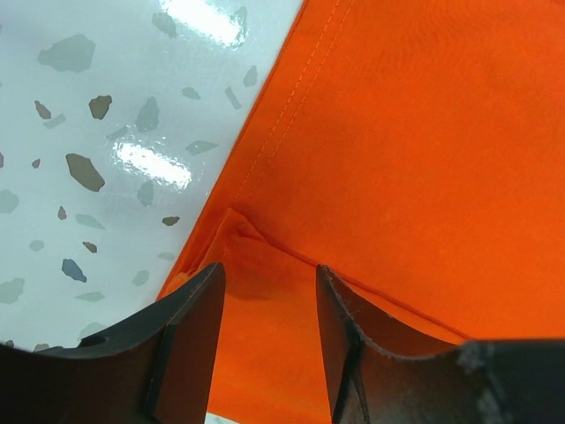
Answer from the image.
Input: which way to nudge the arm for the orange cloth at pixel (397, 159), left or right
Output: right
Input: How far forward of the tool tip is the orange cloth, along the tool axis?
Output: approx. 6.0 centimeters
